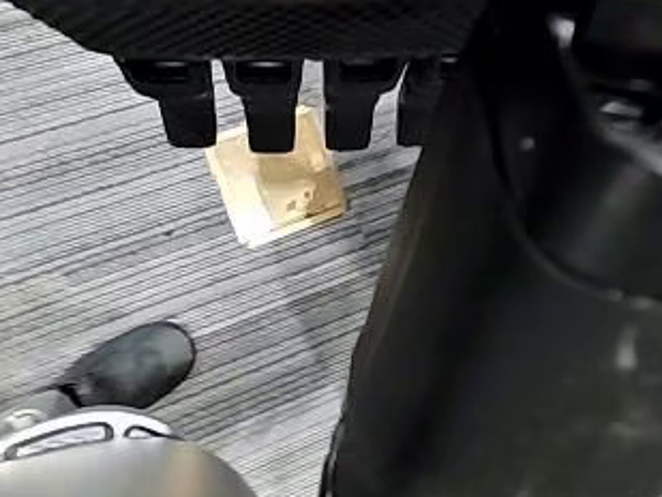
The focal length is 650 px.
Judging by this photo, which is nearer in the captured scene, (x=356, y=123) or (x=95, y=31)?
(x=95, y=31)

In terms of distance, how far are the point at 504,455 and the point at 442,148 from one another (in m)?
0.030

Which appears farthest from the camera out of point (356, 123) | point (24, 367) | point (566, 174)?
point (24, 367)

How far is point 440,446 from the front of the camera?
0.214 ft

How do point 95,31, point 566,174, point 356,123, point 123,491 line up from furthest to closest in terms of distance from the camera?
point 356,123 → point 123,491 → point 95,31 → point 566,174

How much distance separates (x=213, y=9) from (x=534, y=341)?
51mm

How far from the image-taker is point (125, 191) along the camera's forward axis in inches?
23.51

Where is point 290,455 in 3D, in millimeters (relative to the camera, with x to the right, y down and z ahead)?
(-38, 194, 616)

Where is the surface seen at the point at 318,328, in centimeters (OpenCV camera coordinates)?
(-1.2, 7.7, 63.2)

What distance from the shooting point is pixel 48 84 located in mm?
587

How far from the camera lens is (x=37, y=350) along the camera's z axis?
0.569 m

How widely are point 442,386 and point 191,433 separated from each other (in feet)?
1.877

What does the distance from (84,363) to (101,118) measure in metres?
0.222

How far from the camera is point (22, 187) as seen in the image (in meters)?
0.575

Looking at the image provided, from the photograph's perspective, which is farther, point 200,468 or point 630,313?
point 200,468

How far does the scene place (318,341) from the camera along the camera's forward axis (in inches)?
24.84

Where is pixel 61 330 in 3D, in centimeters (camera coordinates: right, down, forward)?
(-23.9, 7.3, 57.5)

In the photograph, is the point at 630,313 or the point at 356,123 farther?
the point at 356,123

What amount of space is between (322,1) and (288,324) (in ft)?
1.856

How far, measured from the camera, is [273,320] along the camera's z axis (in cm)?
62.1

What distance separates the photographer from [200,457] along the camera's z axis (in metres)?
0.126

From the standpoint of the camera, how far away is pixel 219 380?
0.605 meters
